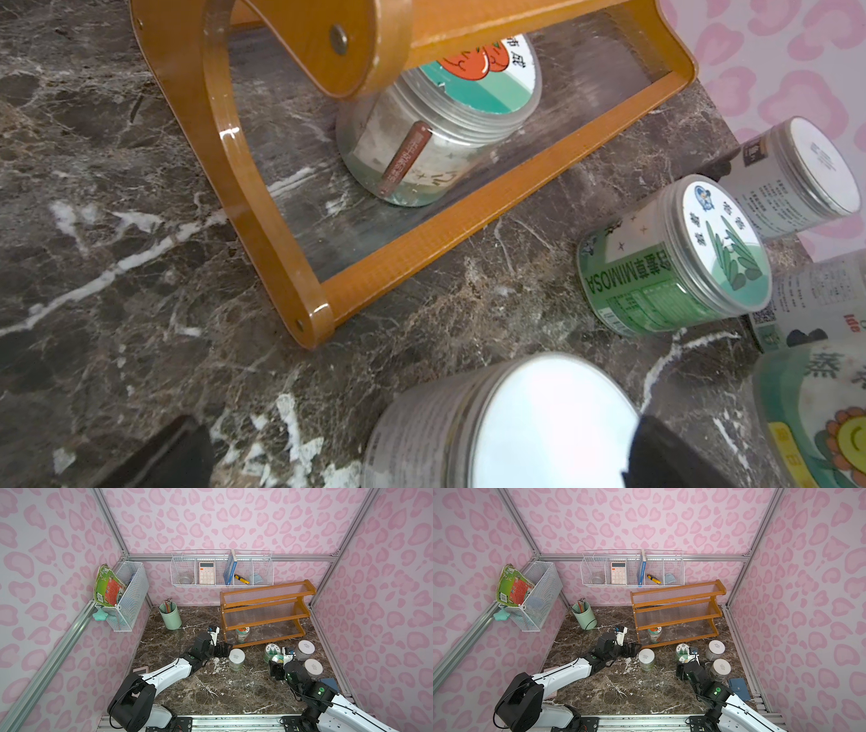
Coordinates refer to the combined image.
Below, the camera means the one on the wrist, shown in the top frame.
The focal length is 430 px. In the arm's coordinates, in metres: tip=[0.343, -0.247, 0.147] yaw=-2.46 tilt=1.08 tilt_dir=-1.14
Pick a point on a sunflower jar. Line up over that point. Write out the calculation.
Sunflower jar: pixel (856, 435)
Going straight down, the gripper lands at: (291, 461)
Offset right in the image ≈ 0.242 m
Offset up in the image ≈ 0.009 m
Image right, in the arm's axes = (cos(yaw), sin(yaw)) = (cos(-2.46), sin(-2.46)) = (-0.777, -0.630)
Image up, in the arm's axes = (-sin(yaw), cos(yaw)) = (0.630, -0.777)
Move = offset right · image right + offset up · image up = 0.242 · (-0.777, -0.630) + 0.009 · (0.630, -0.777) = (-0.182, -0.159) m
Goal = tip + move = (0.343, -0.247) + (-0.182, -0.159) = (0.161, -0.406) m
Distance to move = √((-0.182)² + (-0.159)²) = 0.242 m
Lined up already (within 0.02 m)? 0.242 ≥ 0.02, so no
